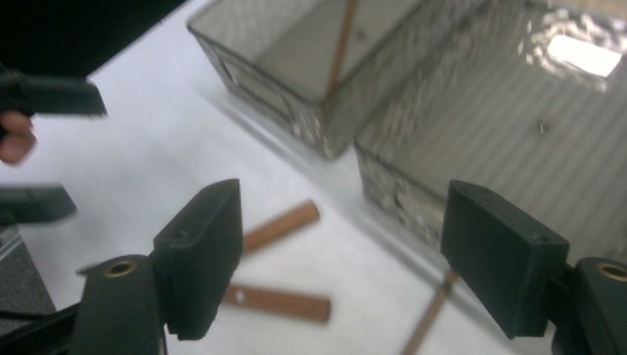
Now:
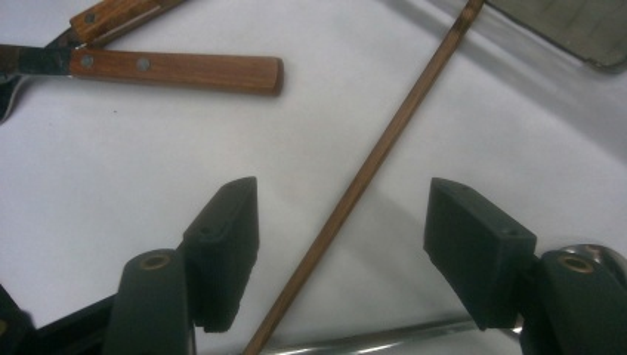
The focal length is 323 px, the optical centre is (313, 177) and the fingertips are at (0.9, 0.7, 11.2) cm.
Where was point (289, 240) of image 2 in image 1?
out of view
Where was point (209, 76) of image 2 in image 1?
[282, 308]
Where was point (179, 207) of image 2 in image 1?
out of view
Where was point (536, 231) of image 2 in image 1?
out of view
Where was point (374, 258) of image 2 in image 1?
out of view
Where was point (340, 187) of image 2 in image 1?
out of view
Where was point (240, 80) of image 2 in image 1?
[302, 313]
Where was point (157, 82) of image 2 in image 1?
[247, 306]
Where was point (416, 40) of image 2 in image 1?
[418, 289]
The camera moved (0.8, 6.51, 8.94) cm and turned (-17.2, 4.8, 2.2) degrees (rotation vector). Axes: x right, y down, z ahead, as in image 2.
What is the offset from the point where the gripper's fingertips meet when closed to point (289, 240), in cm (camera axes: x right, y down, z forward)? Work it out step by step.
Match in image 1: out of view, so can't triangulate
Depth ≈ 13.5 cm
Right of the camera = (x − centre x) × depth ÷ focal length = (289 − 313) × 13.5 ÷ 323 = -1.0 cm
Down from the camera = (y − centre y) × depth ÷ focal length = (240 − 177) × 13.5 ÷ 323 = 2.6 cm
Offset = (right, down, depth) − fingertips = (-1.0, 2.6, 13.5) − (0.9, 0.7, 11.2) = (-1.9, 1.9, 2.3) cm
Between the fingers? no
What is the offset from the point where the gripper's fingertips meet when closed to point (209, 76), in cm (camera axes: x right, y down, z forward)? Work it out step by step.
Match in image 1: (282, 308)
Lens distortion: small
Without the rotation = (282, 308) rotated by (17.2, -4.8, -2.2) degrees = (260, 207)
Disparity in y = 207 − 76 = 131 px
Pixels from centre = 207 − 177 = 30 px
Depth = (focal length × move down − pixels from centre × move ahead) ÷ disparity = (323 × 6.51 − 30 × 8.94) ÷ 131 = (2102.73 − 268.2) ÷ 131 = 1834.53 ÷ 131 = 14.0 cm
Right of the camera = (x − centre x) × depth ÷ focal length = (209 − 313) × 14.0 ÷ 323 = -4.5 cm
Down from the camera = (y − centre y) × depth ÷ focal length = (76 − 177) × 14.0 ÷ 323 = -4.4 cm
Offset = (right, down, depth) − fingertips = (-4.5, -4.4, 14.0) − (0.9, 0.7, 11.2) = (-5.4, -5.1, 2.8) cm
Between the fingers? no
